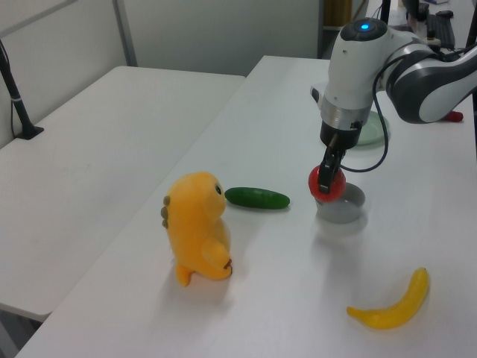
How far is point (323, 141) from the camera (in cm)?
87.1
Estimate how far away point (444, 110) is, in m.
0.705
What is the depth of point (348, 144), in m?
0.851
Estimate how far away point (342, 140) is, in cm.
84.2
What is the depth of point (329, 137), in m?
0.851
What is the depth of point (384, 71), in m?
0.757
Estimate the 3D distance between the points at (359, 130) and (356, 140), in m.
0.022
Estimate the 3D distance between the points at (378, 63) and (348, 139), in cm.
16.1
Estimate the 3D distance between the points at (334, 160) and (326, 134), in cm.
5.6
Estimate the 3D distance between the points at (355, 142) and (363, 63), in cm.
18.1
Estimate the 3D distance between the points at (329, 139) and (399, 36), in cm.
21.4
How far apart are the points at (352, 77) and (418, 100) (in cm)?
10.9
